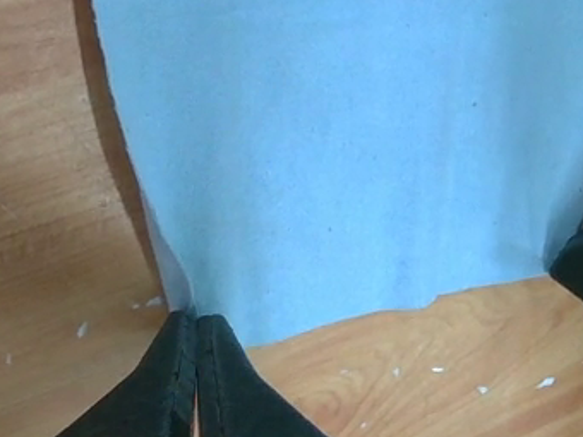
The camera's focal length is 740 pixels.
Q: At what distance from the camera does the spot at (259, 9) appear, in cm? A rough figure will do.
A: 14 centimeters
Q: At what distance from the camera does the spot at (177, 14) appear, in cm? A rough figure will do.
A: 13 centimeters
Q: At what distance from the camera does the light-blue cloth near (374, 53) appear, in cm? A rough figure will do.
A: 15 centimeters
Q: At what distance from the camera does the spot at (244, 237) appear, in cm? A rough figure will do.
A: 15 centimeters
